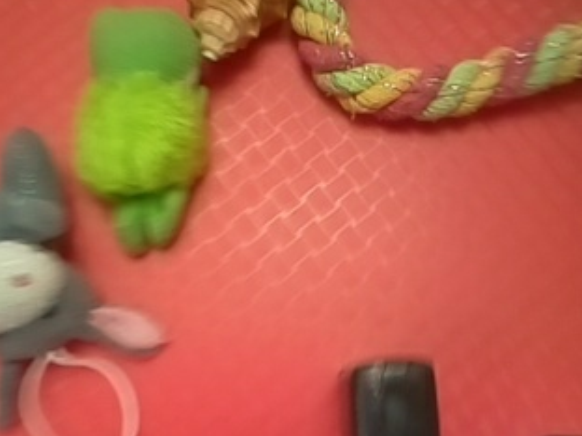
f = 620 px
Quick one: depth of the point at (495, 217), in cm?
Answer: Its depth is about 21.3 cm.
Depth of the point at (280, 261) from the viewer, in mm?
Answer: It's 204 mm away.
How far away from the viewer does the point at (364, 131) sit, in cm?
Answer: Roughly 21.6 cm from the viewpoint.
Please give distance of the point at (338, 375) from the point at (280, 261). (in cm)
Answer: Just about 4.2 cm.
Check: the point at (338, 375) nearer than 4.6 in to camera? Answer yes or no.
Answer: No.
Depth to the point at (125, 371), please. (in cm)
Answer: Somewhere near 19.3 cm.
